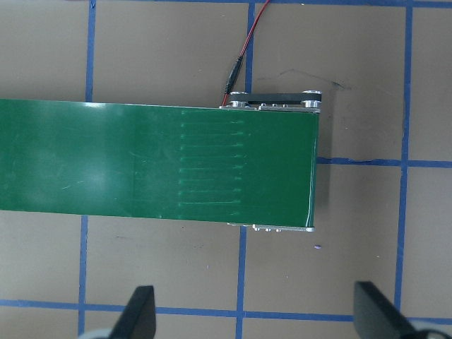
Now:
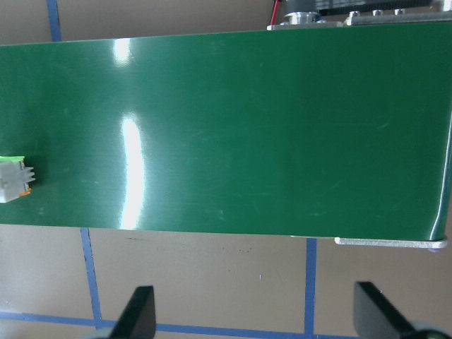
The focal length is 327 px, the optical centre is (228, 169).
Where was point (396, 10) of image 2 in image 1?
[283, 105]
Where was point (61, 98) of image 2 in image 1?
[96, 134]
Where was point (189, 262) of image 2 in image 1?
[159, 255]
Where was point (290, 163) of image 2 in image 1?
[229, 179]
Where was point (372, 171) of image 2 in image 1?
[273, 186]
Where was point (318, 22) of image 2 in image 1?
[245, 106]
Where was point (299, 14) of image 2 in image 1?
[237, 102]
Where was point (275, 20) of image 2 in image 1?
[225, 103]
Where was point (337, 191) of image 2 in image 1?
[254, 196]
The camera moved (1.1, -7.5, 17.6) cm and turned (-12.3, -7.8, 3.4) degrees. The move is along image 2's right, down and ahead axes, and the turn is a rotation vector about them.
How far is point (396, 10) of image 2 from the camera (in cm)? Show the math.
Match in image 1: (283, 105)
Lens distortion: small
Without the rotation = (283, 105) rotated by (12.3, 7.8, -3.4) degrees = (329, 19)
Disparity in x = 329 - 396 = -67 px
Pixels from centre = 329 - 228 = 101 px
Depth = (focal length · move right - pixels from centre · move ahead) / disparity = (327 · 1.1 - 101 · 17.6) / (-67) = (359.7 - 1777.6) / (-67) = -1417.9 / (-67) = 21.2 cm
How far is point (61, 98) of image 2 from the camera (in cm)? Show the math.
Match in image 1: (96, 134)
Lens distortion: small
Without the rotation = (96, 134) rotated by (12.3, 7.8, -3.4) degrees = (137, 70)
Disparity in x = 137 - 61 = 76 px
Pixels from centre = 137 - 228 = -91 px
Depth = (focal length · move right - pixels from centre · move ahead) / disparity = (327 · 1.1 - (-91) · 17.6) / 76 = (359.7 - (-1601.6)) / 76 = 1961.3 / 76 = 25.8 cm
